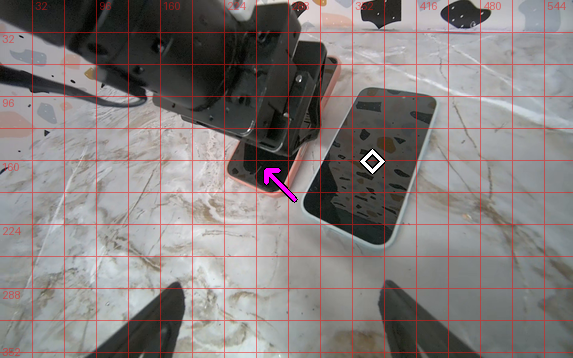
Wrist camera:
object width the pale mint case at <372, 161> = 7 centimeters
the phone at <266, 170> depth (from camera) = 20 centimeters
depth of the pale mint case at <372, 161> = 17 centimeters
